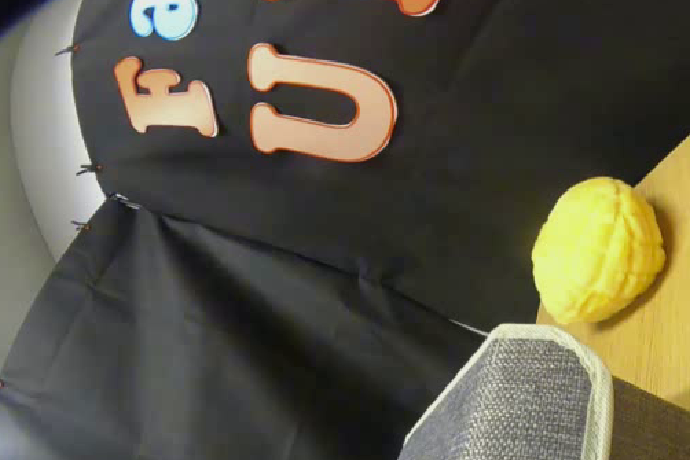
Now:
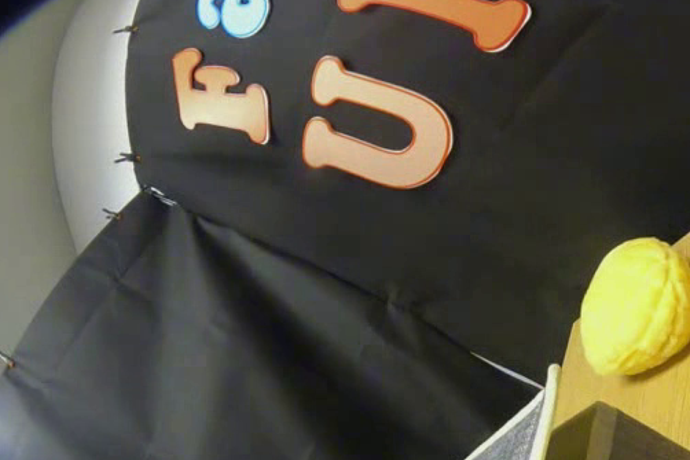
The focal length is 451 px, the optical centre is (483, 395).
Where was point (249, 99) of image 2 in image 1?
[192, 96]
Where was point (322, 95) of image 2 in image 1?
[261, 81]
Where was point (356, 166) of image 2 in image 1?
[307, 146]
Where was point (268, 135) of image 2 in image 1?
[217, 127]
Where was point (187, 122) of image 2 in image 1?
[139, 127]
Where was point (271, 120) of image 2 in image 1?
[217, 112]
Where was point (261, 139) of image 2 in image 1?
[211, 132]
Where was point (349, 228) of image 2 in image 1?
[309, 208]
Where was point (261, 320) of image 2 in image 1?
[234, 310]
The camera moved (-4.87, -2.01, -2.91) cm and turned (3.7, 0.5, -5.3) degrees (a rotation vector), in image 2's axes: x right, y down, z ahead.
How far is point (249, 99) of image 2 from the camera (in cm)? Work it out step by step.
Match in image 1: (192, 96)
Lens distortion: too large to triangulate
Estimated depth ≈ 63.1 cm
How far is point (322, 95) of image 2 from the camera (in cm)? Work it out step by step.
Match in image 1: (261, 81)
Lens distortion: too large to triangulate
Estimated depth ≈ 60.2 cm
